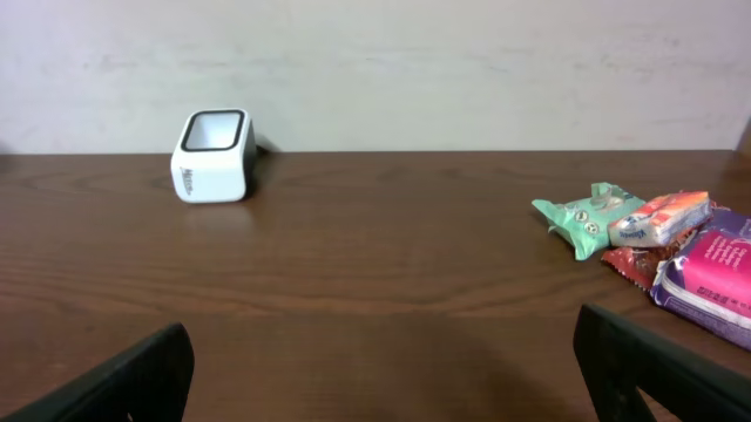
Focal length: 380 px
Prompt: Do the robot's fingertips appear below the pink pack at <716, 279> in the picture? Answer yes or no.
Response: Yes.

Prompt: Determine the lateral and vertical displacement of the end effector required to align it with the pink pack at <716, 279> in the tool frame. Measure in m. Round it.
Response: Aligning the claw with the pink pack at <716, 279> in the gripper frame takes 0.26 m to the right and 0.09 m down.

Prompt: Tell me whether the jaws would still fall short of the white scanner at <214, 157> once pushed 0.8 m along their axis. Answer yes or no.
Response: no

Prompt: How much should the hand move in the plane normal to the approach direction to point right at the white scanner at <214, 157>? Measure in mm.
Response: The gripper should go 188 mm to the left and 58 mm down.

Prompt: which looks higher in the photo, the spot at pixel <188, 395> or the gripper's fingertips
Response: The gripper's fingertips are higher in the photo.

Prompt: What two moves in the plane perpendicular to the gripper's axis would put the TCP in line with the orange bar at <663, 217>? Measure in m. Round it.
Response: To line the gripper up with the orange bar at <663, 217> in its own frame, it should move 0.26 m to the right and 0.07 m down.

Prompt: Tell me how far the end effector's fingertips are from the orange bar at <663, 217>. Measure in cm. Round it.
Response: It measures 35 cm.

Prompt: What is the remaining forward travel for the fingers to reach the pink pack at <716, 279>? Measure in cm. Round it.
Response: About 17 cm, forward only.

